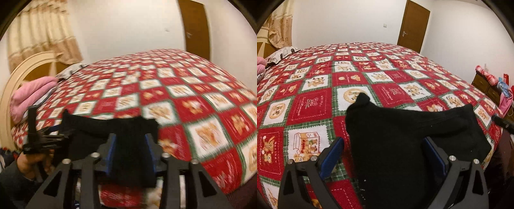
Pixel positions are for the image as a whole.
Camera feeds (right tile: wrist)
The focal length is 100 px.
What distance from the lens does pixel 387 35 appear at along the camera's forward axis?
6.360ft

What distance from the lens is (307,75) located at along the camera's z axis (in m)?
0.242

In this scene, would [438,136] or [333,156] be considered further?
[438,136]

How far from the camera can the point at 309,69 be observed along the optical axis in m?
0.285

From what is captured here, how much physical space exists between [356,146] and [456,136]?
0.159 m

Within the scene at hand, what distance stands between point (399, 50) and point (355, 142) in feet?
3.341

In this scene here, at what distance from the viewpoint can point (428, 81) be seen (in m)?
0.320

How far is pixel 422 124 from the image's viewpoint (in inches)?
4.84

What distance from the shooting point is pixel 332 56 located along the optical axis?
42.4 cm

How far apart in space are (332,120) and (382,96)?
0.393ft

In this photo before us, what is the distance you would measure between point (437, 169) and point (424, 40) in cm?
340.8

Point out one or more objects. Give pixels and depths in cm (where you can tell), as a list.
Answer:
- patterned pillow [281, 54]
- wooden dresser [485, 85]
- white wall [346, 20]
- brown door [413, 25]
- black pants [402, 144]: 9.7 cm

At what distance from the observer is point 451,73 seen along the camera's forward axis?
0.589m

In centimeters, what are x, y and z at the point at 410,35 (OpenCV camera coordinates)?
(78.4, -207.2, 211.8)

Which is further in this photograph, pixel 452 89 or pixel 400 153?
pixel 452 89

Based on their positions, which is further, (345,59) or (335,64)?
(345,59)

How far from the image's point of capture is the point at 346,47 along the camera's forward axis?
66.7cm

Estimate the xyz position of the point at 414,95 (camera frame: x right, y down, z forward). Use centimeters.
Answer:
(8.5, -4.0, 25.4)
